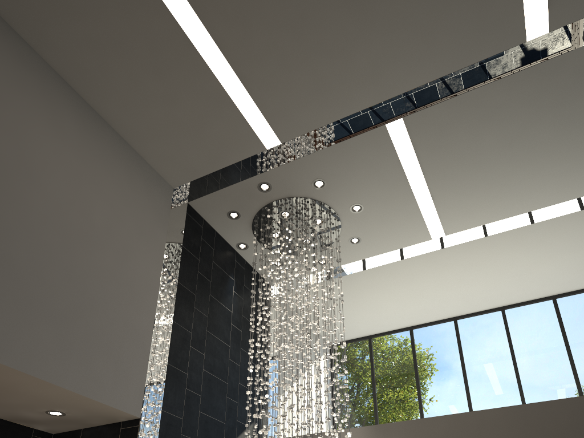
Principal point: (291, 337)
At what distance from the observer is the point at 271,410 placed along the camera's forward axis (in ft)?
25.0

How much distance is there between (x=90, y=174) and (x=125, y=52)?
1236mm

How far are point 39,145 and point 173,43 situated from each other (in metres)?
1.61

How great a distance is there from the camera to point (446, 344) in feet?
31.0

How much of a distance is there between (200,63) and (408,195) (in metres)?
3.10

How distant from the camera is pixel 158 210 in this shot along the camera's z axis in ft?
20.0

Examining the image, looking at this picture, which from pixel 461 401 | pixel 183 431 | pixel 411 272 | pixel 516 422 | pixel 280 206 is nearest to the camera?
pixel 183 431

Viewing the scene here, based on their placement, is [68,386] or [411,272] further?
[411,272]

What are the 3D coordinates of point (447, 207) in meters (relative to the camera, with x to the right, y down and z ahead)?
(2.16, -1.80, 6.81)

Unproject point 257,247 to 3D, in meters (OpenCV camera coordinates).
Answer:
(-0.53, -1.39, 7.61)

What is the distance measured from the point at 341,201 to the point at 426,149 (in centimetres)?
129

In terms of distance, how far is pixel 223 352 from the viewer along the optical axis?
674 centimetres

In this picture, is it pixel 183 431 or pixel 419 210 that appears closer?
pixel 183 431

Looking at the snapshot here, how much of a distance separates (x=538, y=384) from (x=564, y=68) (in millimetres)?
5107

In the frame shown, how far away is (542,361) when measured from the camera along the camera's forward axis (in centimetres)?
851

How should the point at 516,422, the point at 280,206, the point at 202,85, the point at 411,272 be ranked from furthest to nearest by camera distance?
the point at 411,272, the point at 280,206, the point at 516,422, the point at 202,85

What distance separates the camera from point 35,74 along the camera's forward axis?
4759 mm

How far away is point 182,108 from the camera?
5.40m

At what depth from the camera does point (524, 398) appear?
330 inches

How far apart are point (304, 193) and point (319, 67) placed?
1792 mm

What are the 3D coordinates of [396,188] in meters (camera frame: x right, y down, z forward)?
(1.37, -1.96, 6.49)

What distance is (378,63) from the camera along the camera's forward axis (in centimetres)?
494

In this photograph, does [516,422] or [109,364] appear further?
[516,422]
